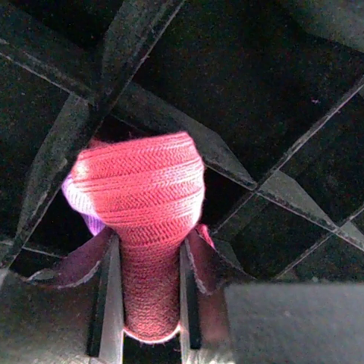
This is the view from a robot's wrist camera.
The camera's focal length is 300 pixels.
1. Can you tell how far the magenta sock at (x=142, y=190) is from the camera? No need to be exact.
99 mm.
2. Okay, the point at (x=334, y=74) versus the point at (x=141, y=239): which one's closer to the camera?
Pretty sure it's the point at (x=141, y=239).
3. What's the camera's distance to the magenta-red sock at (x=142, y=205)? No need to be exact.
99 mm, roughly.
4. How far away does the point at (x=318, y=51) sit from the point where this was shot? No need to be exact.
It's roughly 153 mm from the lens.
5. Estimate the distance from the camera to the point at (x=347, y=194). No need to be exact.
Depth: 205 mm.
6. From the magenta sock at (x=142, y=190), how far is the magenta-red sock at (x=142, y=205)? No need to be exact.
Looks like 5 mm.
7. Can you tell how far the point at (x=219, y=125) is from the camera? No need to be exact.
It's 184 mm away.
